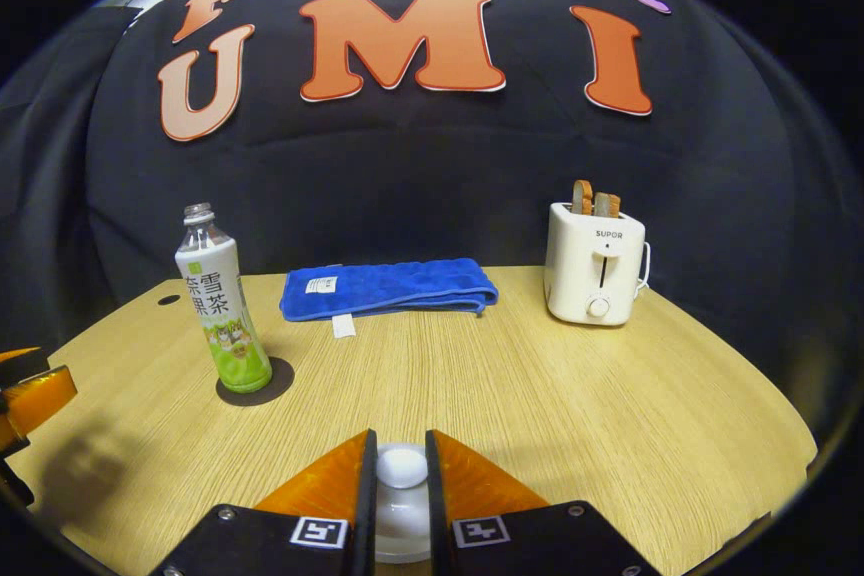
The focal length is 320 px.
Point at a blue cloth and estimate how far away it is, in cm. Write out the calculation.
Pixel: (445, 283)
Edges: (284, 293), (493, 285)
Size in the image = √((493 − 284)² + (293 − 285)²) = 209 px
True size ≈ 36.5 cm
Distance from the camera = focal length × true size / size in the image = 320 × 36.5 / 209 = 55.9 cm
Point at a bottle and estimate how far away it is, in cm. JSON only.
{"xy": [209, 250], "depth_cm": 23.8}
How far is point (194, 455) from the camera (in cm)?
21.7
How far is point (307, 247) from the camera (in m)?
0.663
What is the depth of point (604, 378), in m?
0.299
